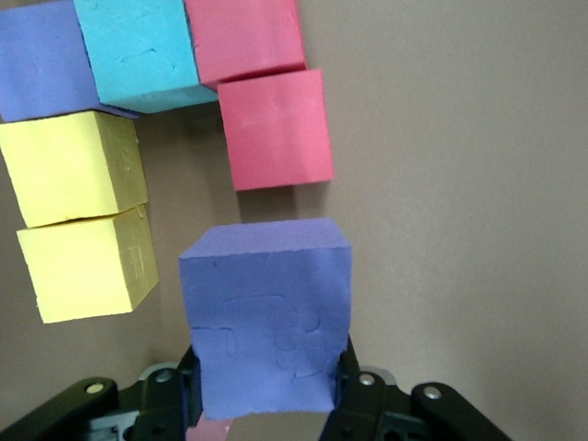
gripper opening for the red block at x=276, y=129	58 mm
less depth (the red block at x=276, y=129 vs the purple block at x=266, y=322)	the purple block
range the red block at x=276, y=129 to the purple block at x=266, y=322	116 mm
